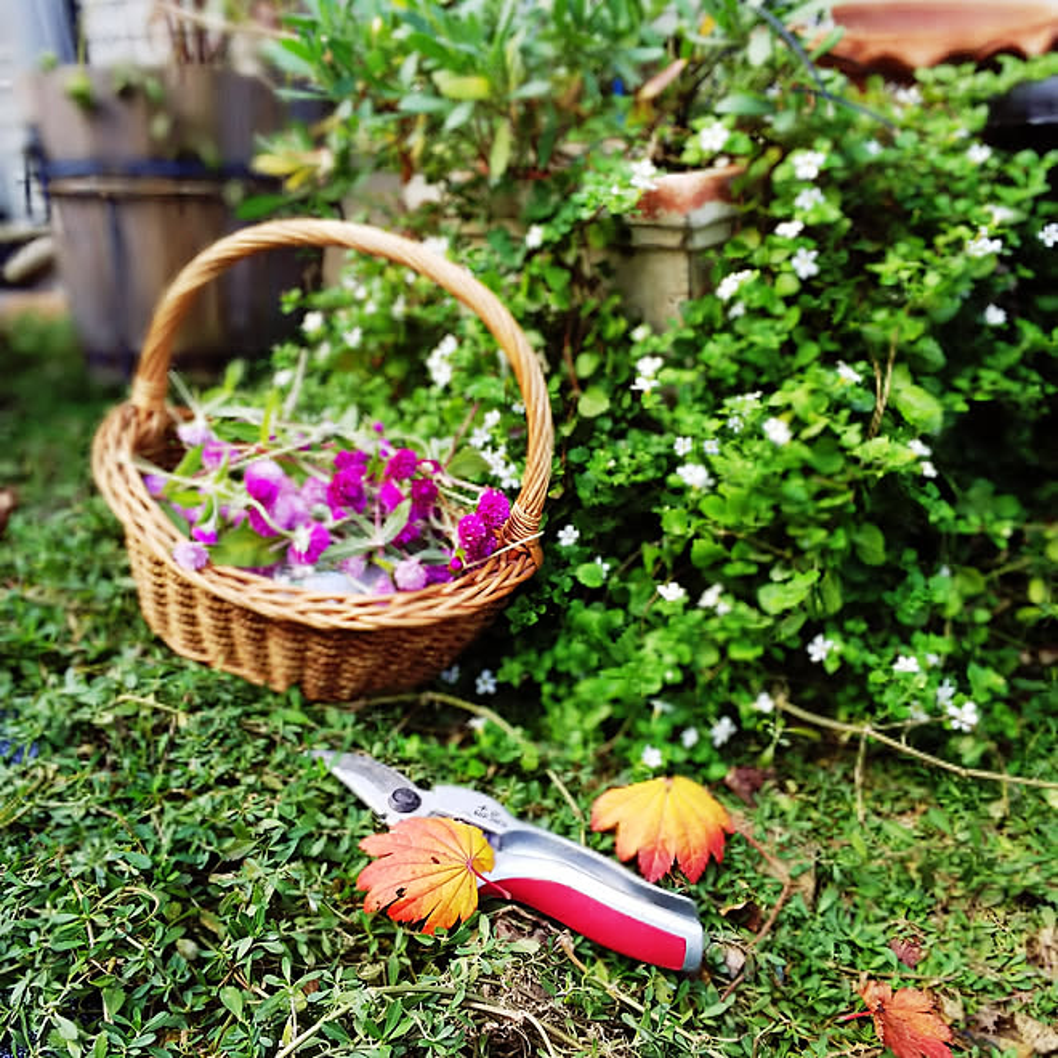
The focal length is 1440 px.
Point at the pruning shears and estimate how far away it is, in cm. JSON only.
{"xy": [542, 866], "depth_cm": 63.9}
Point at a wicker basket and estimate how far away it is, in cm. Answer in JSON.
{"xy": [279, 609], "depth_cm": 68.4}
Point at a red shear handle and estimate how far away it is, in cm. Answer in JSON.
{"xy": [601, 922], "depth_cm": 63.0}
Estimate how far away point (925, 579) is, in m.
0.774
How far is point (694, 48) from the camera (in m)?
0.803
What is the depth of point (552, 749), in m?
0.750
